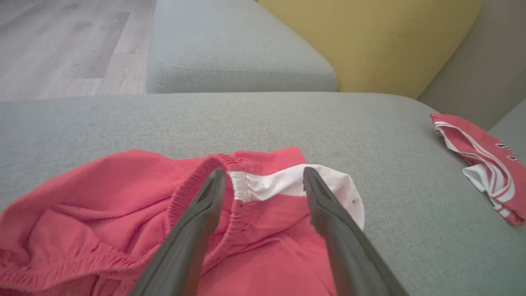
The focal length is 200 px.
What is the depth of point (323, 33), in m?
0.752
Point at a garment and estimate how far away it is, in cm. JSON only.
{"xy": [84, 228], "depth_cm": 12.5}
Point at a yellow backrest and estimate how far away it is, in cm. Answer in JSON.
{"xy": [388, 41], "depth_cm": 54.5}
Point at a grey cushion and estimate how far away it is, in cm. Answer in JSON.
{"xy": [225, 48], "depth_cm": 54.0}
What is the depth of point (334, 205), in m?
0.079
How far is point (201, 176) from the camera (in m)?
0.138
